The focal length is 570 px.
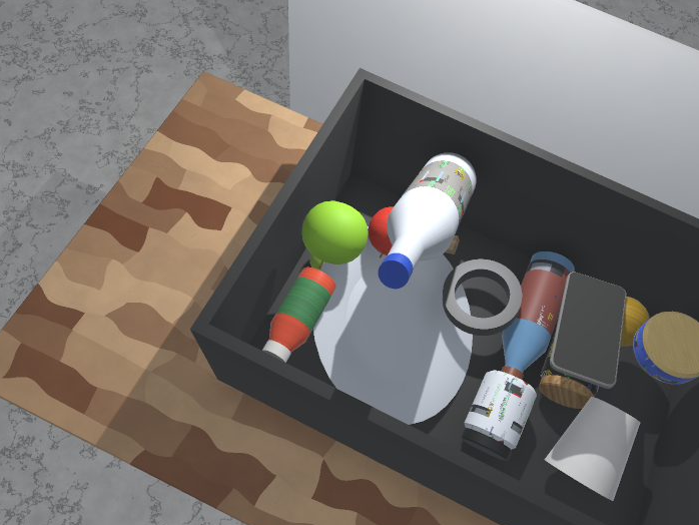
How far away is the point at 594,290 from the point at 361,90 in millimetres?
398

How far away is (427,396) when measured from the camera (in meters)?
0.768

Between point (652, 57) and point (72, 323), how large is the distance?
1.020 meters

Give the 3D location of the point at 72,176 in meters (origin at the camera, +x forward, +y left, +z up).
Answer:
(1.766, 0.843, 0.261)

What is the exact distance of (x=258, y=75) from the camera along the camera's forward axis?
1.992m

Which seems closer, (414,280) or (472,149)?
(472,149)

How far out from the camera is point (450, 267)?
0.839 meters

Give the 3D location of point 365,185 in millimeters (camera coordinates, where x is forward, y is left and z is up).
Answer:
(929, -25, 124)

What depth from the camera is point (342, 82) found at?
137.9 centimetres

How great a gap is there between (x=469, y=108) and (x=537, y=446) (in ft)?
2.524

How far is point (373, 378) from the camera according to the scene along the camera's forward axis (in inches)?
28.85

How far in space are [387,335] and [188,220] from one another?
0.357 metres

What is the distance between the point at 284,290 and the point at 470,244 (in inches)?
11.75

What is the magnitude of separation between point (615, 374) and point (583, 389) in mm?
92

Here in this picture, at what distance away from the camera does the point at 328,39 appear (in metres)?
1.283

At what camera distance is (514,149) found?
721mm

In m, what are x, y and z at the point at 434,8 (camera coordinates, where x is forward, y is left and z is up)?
(1.095, -0.161, 0.482)

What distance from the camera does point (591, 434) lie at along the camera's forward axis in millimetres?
693

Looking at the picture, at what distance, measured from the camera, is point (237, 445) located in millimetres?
751
